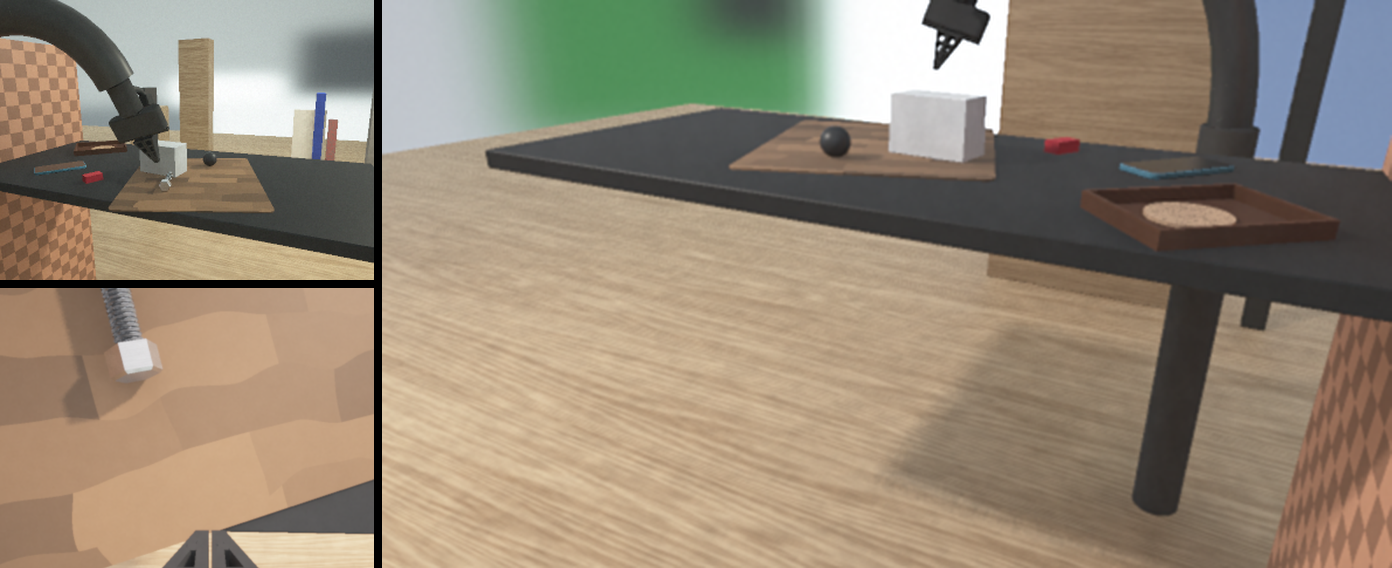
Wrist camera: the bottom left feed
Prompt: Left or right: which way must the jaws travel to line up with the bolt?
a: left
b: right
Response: a: left

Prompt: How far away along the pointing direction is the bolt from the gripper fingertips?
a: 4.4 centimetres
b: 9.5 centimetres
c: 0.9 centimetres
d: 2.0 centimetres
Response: b: 9.5 centimetres

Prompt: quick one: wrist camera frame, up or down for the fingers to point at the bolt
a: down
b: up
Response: b: up

